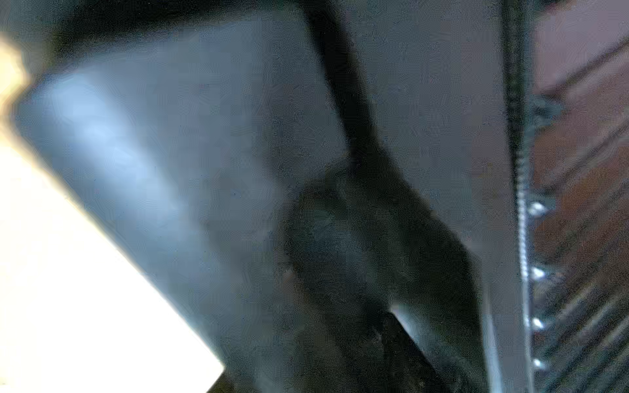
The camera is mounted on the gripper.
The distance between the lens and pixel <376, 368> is 136mm.
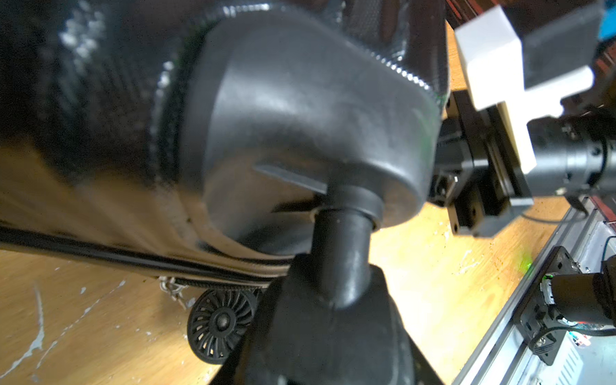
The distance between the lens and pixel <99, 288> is 195mm.
